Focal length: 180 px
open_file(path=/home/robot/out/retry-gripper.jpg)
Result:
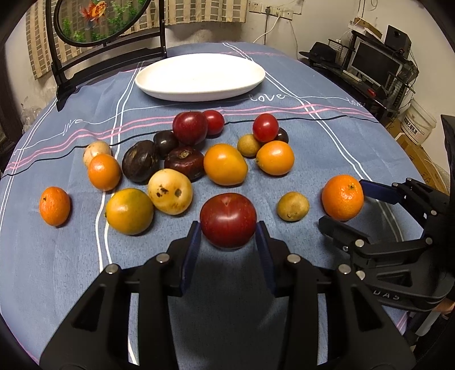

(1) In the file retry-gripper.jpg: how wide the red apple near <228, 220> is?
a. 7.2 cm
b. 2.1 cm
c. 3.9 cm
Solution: c.
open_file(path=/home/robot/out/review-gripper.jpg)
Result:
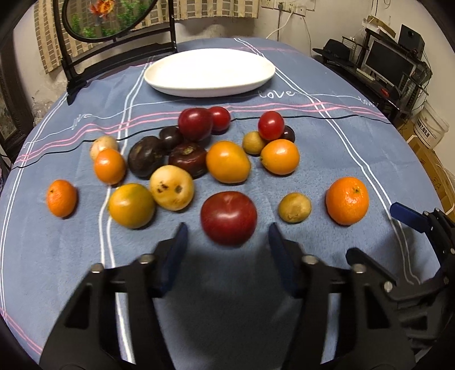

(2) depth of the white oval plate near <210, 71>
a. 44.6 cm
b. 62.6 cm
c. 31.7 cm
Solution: c.
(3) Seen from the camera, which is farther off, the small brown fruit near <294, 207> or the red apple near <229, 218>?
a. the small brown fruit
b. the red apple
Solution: a.
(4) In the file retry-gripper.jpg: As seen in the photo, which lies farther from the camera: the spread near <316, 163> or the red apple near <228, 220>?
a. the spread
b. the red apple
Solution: a.
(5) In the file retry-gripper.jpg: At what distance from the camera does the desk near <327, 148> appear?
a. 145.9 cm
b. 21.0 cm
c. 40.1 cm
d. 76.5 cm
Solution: b.
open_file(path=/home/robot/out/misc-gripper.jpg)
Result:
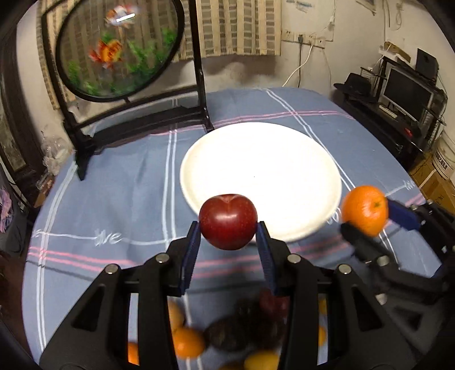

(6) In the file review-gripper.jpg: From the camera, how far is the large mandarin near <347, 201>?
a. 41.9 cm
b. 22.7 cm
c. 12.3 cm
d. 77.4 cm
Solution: c.
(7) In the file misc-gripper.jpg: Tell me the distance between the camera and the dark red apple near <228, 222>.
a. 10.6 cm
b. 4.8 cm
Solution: a.
